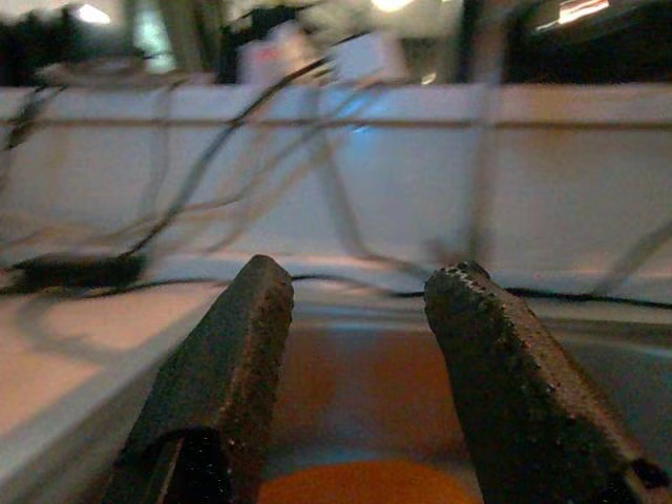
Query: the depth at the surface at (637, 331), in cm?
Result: 41.9
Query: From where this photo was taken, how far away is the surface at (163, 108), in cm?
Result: 48.4
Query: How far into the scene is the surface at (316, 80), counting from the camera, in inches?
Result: 17.7
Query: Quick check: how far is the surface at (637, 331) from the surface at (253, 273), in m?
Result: 0.467
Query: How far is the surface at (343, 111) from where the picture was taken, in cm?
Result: 45.4
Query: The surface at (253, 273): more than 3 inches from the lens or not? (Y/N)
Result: Y
